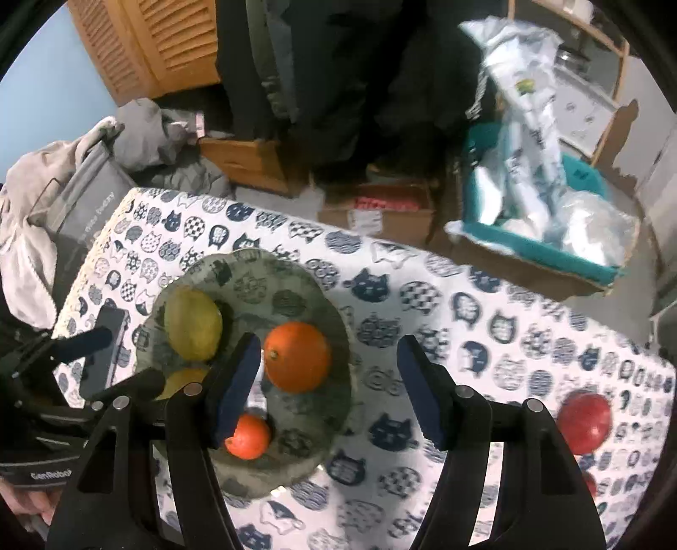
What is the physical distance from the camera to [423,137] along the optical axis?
1.322ft

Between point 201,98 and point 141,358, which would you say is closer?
point 141,358

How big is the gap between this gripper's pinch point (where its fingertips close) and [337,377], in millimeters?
93

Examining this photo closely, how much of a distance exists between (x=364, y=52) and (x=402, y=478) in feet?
1.607

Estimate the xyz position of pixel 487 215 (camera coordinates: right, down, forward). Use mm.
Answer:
(250, -90, 347)

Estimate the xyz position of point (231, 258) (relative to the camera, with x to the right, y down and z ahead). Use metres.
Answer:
(-0.116, -0.019, 0.301)

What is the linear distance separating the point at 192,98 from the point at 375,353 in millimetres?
921

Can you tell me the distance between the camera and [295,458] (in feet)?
0.658

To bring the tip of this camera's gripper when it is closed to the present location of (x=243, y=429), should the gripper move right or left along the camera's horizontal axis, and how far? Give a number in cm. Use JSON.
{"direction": "left", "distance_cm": 7.4}

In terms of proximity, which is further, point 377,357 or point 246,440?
point 377,357

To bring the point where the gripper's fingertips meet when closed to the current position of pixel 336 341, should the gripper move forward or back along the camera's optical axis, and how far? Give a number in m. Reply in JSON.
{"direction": "forward", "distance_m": 0.092}

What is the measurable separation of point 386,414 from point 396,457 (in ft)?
0.138

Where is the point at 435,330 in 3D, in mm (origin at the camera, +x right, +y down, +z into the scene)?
(98, 52, 219)

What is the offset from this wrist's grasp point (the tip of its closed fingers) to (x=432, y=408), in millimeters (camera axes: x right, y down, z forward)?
(31, 4, -63)

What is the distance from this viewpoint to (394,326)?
0.237 m

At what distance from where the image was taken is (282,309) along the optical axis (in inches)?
10.87

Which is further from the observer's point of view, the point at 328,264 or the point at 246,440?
the point at 328,264

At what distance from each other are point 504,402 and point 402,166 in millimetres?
608

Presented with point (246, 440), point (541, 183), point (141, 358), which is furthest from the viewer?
point (541, 183)

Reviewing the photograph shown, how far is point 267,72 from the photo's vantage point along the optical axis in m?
0.335

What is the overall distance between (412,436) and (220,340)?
8.73 inches

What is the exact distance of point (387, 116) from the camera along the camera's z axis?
404 millimetres

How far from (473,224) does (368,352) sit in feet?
0.767

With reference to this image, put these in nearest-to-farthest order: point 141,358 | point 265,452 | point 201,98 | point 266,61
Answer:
point 265,452 < point 141,358 < point 266,61 < point 201,98

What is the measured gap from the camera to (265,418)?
0.743 ft

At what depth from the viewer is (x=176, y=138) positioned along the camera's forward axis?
58.7cm

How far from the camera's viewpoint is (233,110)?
437 mm
